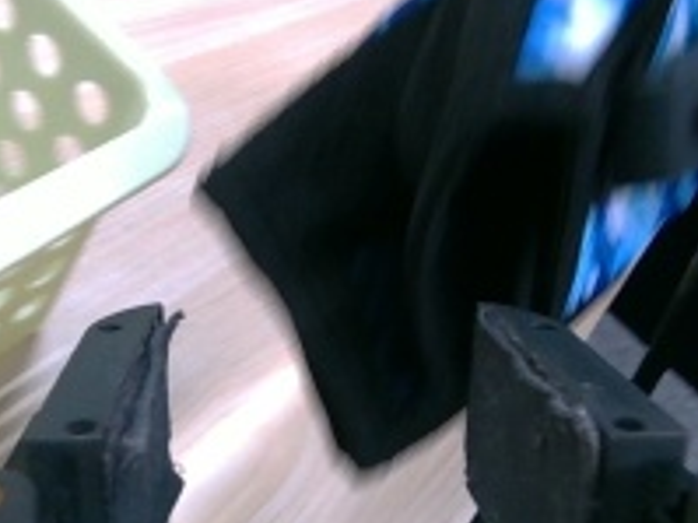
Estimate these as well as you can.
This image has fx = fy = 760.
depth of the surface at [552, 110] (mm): 124
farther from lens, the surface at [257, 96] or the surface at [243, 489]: surface at [257, 96]
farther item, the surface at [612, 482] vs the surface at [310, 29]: surface at [310, 29]
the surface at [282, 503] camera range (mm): 207
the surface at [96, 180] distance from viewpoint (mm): 128
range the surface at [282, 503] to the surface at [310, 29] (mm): 242
